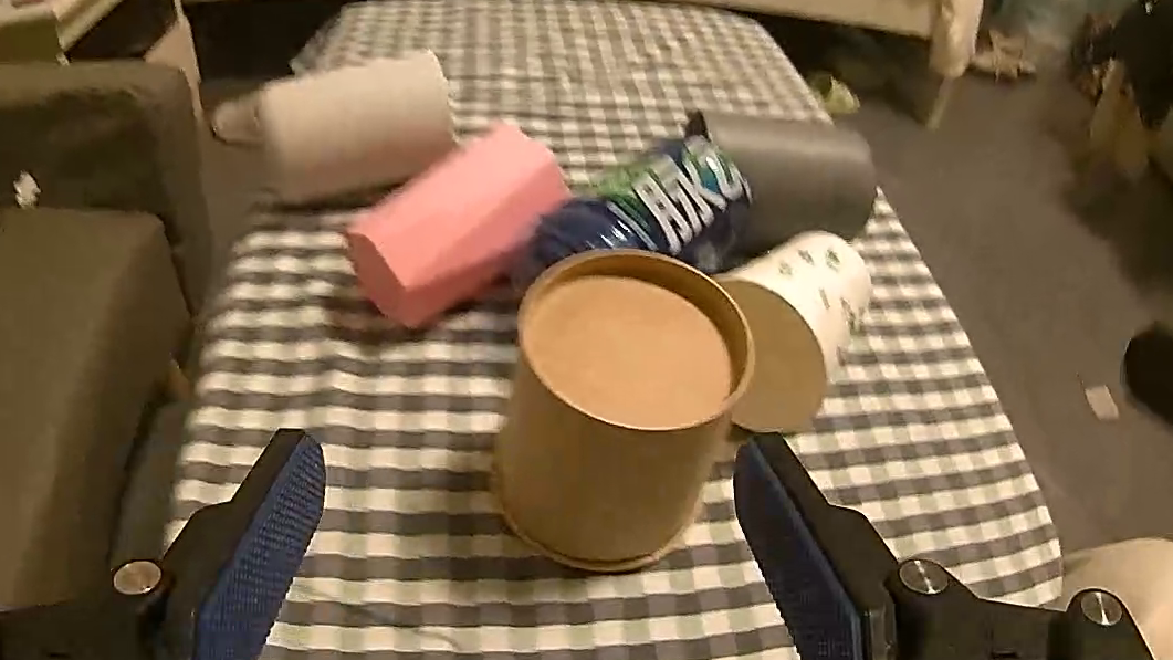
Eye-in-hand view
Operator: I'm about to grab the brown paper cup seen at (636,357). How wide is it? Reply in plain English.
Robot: The brown paper cup seen at (636,357): about 0.066 m.
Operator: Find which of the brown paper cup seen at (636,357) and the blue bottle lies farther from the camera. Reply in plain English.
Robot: the blue bottle
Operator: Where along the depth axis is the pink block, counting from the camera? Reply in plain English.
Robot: Looks like 0.295 m.
